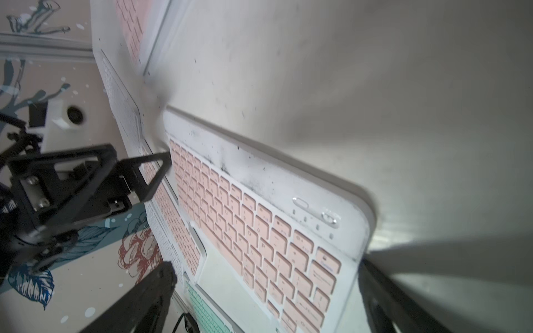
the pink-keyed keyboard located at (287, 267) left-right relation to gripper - Right.
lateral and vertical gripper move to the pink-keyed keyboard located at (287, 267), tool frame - It's 1.5 cm right and 3.3 cm down in the gripper's frame.
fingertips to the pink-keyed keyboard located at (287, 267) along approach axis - 1 inch.
